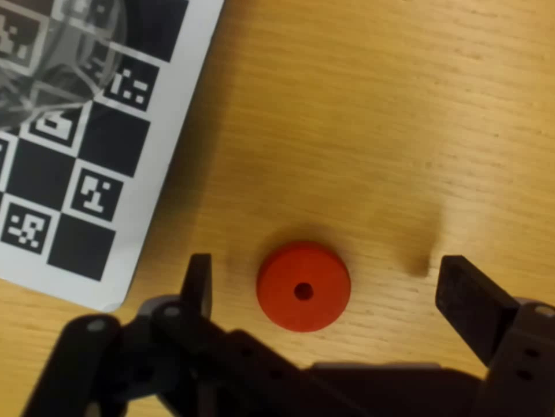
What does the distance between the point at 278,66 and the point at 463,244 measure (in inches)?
3.96

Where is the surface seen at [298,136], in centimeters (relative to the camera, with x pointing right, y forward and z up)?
(0.8, 16.0, 2.7)

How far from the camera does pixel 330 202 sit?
168mm

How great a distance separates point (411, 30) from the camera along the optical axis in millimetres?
153

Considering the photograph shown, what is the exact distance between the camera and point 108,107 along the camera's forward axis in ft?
0.452

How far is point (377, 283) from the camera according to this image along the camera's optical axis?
178 mm

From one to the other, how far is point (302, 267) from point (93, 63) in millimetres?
102

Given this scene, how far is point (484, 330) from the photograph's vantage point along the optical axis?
0.442 feet

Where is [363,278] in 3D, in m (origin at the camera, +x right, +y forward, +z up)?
(0.035, 0.177, -0.029)

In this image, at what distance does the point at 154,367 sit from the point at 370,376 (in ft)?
0.184

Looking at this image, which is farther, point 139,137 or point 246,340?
point 139,137

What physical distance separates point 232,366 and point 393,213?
0.343 ft

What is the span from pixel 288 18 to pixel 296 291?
0.334 feet

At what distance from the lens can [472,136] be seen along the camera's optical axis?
164mm

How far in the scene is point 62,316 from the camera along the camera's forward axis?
0.578 ft

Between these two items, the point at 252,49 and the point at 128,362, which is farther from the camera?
the point at 252,49

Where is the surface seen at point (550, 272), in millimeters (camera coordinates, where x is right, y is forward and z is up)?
(110, 180, -26)

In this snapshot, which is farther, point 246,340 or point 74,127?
point 74,127

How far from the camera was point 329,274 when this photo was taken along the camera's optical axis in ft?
0.542

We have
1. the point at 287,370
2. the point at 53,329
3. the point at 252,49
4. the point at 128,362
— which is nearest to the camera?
the point at 287,370

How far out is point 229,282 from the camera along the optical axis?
0.174 m

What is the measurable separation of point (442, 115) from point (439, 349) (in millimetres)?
99

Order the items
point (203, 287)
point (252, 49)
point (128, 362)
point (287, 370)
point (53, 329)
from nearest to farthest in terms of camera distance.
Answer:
point (287, 370)
point (128, 362)
point (203, 287)
point (252, 49)
point (53, 329)
